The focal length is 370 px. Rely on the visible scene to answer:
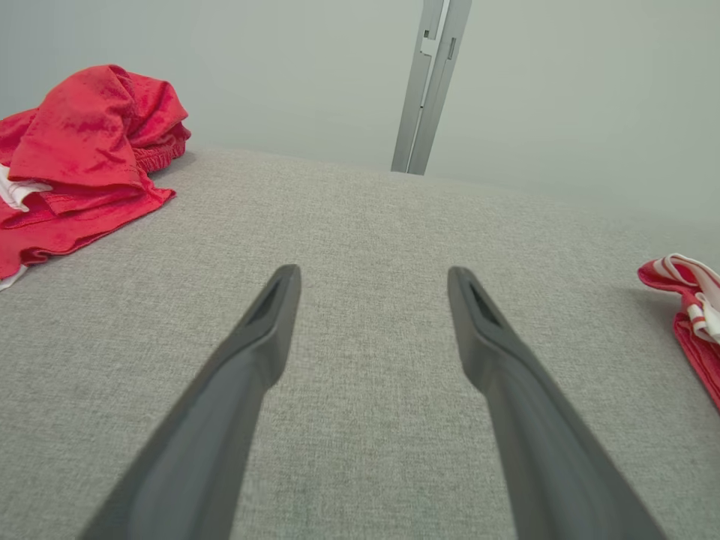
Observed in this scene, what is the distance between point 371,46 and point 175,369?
24.83 inches

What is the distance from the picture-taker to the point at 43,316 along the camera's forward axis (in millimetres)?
206

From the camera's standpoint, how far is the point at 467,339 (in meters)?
0.086

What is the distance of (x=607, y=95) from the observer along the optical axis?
26.10 inches

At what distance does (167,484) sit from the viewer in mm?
55

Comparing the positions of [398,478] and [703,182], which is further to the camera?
[703,182]

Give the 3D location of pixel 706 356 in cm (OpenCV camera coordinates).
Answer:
(23.1, 5.8, 23.5)

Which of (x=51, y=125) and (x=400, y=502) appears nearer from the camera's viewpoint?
(x=400, y=502)

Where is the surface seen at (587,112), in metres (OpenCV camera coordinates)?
(0.442, -0.306, 0.684)

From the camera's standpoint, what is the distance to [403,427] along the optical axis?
187mm

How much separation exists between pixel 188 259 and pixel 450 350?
0.187m

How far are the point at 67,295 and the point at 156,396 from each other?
99mm

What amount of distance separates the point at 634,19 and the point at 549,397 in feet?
2.675

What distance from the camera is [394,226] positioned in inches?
12.78

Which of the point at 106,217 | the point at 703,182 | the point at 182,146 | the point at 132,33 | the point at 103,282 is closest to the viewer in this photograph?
the point at 103,282

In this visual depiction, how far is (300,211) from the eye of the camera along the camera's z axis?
0.324 meters

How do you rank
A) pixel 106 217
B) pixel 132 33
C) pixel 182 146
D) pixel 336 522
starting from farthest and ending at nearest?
1. pixel 132 33
2. pixel 182 146
3. pixel 106 217
4. pixel 336 522

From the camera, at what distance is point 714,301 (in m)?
0.238

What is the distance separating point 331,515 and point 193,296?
0.486 ft

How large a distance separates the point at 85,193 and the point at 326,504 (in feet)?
0.938

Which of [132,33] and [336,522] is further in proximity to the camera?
[132,33]

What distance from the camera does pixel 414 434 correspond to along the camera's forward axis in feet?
0.609

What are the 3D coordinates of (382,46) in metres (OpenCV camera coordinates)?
(0.039, -0.392, 0.624)
